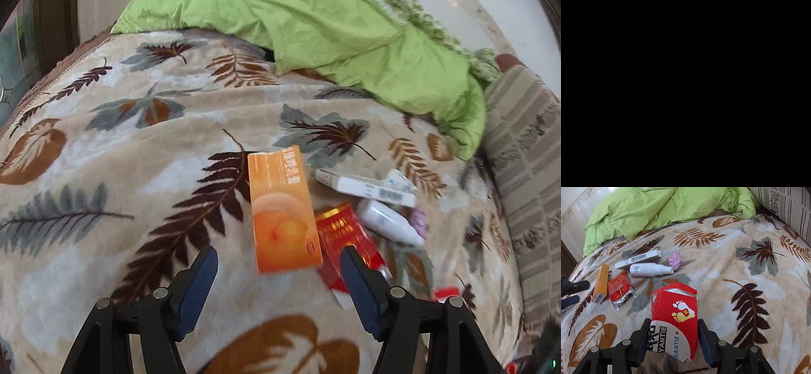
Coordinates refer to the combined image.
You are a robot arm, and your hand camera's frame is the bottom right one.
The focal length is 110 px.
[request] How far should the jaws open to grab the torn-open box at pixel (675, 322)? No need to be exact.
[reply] My estimate is 4cm.
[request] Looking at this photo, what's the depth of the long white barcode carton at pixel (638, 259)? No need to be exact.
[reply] About 23cm from the camera.
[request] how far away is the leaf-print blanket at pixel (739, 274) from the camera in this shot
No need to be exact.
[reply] It's 17cm away.
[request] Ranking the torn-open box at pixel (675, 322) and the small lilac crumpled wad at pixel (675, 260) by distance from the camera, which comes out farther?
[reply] The small lilac crumpled wad is further away.
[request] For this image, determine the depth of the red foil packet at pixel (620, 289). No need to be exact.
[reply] It's roughly 21cm from the lens.
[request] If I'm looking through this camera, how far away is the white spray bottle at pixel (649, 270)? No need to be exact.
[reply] It's about 22cm away.
